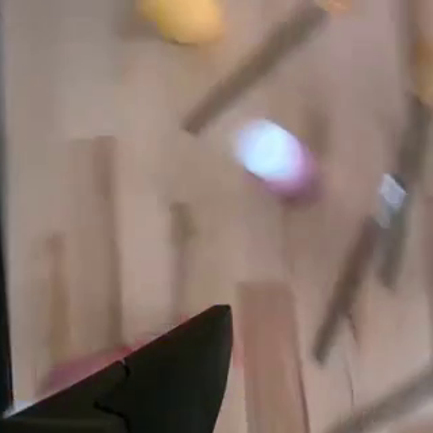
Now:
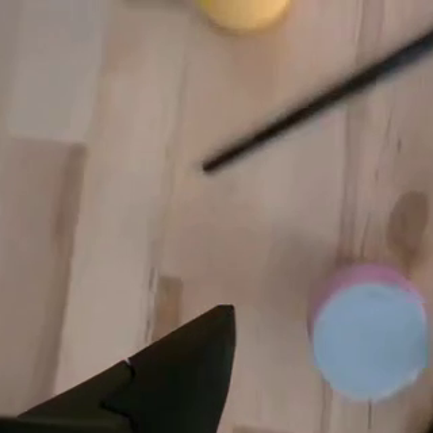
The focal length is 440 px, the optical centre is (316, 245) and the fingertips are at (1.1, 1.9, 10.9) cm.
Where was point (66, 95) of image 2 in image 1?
[95, 105]
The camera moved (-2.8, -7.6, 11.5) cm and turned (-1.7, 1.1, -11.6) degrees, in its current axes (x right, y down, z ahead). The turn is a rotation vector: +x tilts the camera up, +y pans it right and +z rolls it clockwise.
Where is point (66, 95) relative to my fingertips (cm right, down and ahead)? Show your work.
Same point in image 1: (95, 105)
Lens distortion: small
Without the rotation = (95, 105) rotated by (1.7, -1.1, 11.6) degrees = (117, 46)
Shift in x = 117 - 66 = 51 px
Pixels from centre = 117 - 316 = -199 px
Depth = (focal length · move right - pixels from centre · move ahead) / shift = (440 · (-2.8) - (-199) · 11.5) / 51 = (-1232 - (-2288.5)) / 51 = 1056.5 / 51 = 20.7 cm
Right of the camera = (x - centre x) · depth / focal length = (66 - 316) · 20.7 / 440 = -11.8 cm
Down from the camera = (y - centre y) · depth / focal length = (95 - 245) · 20.7 / 440 = -7.1 cm
From the fingertips = (right, down, depth) - fingertips = (-11.8, -7.1, 20.7) - (1.1, 1.9, 10.9) = (-12.9, -9.0, 9.8) cm
Is that point where the fingertips would close? no
